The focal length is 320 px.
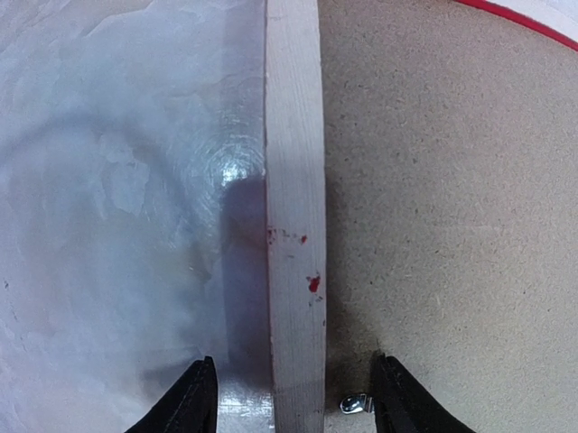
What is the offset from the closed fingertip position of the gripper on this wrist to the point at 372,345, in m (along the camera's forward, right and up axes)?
(0.002, 0.026, 0.009)

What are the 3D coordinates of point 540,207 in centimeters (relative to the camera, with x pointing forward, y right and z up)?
(10.0, 10.0, 0.4)

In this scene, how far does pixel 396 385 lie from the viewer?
2.85 inches

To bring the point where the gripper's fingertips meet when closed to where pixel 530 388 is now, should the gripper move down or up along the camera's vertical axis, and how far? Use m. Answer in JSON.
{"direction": "down", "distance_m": 0.030}

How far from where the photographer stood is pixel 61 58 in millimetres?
90

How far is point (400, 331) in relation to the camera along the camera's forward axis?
0.317 ft

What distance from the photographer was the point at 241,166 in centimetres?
9.9

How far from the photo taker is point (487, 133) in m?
0.097

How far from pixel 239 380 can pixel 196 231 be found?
0.054m

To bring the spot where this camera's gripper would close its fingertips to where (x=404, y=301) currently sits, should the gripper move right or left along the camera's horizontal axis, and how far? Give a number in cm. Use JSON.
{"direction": "right", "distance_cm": 3.6}

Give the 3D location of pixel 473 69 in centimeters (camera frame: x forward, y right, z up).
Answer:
(9.6, 6.8, 5.5)

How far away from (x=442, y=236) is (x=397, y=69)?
5.7 cm

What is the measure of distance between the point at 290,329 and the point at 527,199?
10.1 centimetres

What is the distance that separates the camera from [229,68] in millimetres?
97

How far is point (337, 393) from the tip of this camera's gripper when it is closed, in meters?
0.018

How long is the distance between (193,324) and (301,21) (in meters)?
0.101

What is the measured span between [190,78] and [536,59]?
0.144 metres

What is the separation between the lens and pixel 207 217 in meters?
0.098

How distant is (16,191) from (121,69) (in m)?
0.062

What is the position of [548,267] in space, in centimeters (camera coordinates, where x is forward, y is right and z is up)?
(10.2, 10.9, -2.1)

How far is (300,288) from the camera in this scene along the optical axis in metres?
0.083

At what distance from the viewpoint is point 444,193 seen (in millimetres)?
96
